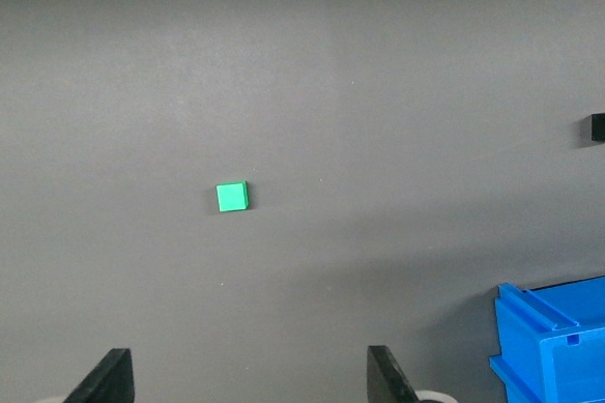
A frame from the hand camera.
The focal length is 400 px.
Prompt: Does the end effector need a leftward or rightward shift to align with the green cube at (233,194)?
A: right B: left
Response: B

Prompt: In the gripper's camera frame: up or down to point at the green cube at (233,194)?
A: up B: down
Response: A

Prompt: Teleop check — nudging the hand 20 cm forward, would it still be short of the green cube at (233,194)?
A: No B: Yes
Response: B

